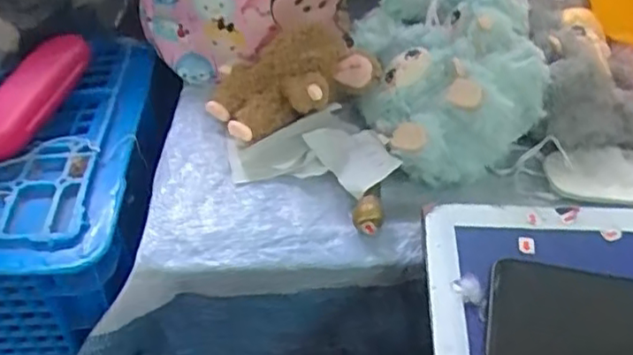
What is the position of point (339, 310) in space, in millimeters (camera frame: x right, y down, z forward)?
(17, 98, 467)

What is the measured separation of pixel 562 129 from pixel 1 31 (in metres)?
0.47

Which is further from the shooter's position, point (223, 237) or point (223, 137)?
point (223, 137)

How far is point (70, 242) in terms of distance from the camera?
0.45m

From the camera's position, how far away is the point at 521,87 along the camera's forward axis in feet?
1.50

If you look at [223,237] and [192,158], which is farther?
[192,158]

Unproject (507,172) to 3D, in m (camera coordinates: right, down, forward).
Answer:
(0.147, -0.004, 0.490)

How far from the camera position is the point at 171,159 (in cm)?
50.4

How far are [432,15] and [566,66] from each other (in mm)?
139

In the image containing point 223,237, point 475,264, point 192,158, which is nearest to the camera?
point 475,264

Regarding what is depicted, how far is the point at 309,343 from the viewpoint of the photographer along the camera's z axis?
0.49 m

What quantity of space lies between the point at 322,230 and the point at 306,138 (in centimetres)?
9.0

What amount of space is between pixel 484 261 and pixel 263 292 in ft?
0.51

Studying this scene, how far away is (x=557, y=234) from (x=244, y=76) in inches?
10.99

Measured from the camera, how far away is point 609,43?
21.29 inches

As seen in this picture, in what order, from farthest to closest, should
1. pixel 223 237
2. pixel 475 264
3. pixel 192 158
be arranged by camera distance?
pixel 192 158 → pixel 223 237 → pixel 475 264

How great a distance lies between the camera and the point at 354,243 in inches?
17.44

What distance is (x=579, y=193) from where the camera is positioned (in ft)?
1.50

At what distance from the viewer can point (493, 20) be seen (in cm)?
47.1

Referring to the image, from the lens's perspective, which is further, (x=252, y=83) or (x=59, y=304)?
(x=252, y=83)

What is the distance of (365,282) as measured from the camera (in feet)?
1.46

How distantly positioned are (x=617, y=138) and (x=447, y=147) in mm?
136

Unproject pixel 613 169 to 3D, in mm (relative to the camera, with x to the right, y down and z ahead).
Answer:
(217, -5, 462)
